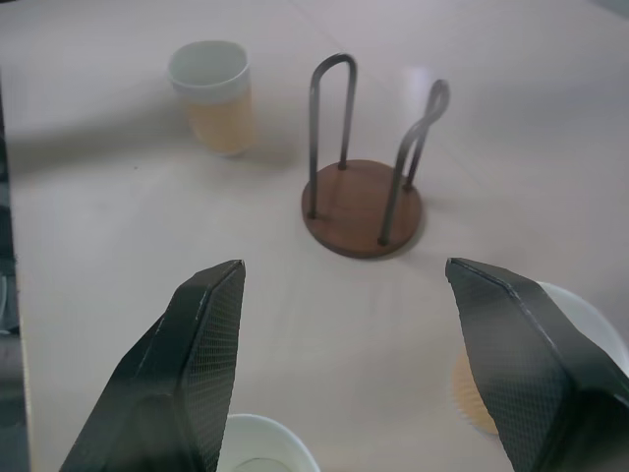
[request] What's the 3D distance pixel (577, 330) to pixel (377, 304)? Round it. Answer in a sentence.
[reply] I get 23 cm.
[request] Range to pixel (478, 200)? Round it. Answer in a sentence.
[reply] Its depth is about 35 cm.
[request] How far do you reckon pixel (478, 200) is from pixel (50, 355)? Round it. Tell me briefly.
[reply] Looks like 37 cm.
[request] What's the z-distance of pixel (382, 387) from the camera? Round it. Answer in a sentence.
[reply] I'd estimate 26 cm.
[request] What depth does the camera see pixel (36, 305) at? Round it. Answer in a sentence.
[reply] That's 30 cm.
